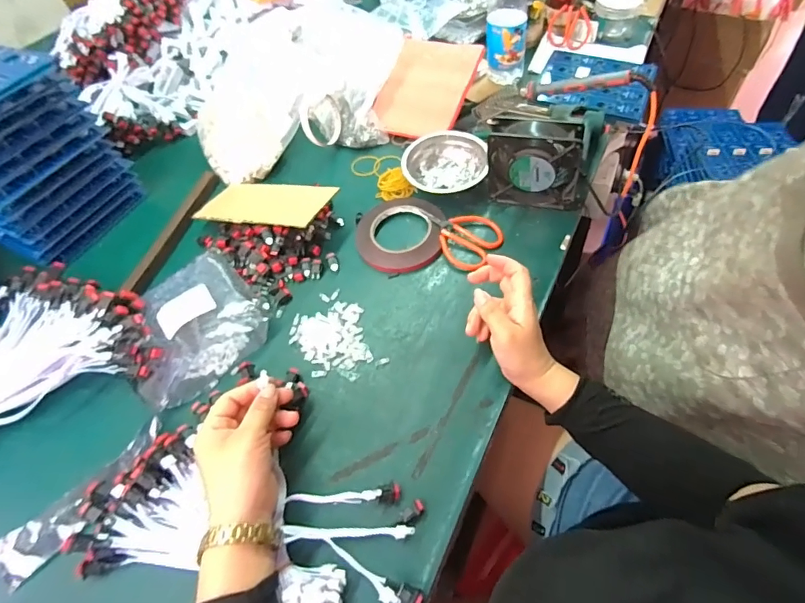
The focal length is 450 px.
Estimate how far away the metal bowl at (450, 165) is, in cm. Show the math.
Endpoints: (400, 162), (488, 162)
Actual size ≈ 13.3 cm
Size in the image = 488 − 400 = 88 px
Depth = focal length × actual size / size in the image = 450 × 13.3 / 88 = 68.0 cm
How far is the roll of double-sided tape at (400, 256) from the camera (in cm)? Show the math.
Endpoints: (355, 234), (440, 234)
Actual size ≈ 11.6 cm
Size in the image = 440 − 355 = 85 px
Depth = focal length × actual size / size in the image = 450 × 11.6 / 85 = 61.4 cm
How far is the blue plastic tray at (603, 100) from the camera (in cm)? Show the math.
Endpoints: (538, 74), (647, 99)
Actual size ≈ 19.7 cm
Size in the image = √((647 − 538)² + (99 − 74)²) = 112 px
Depth = focal length × actual size / size in the image = 450 × 19.7 / 112 = 79.2 cm
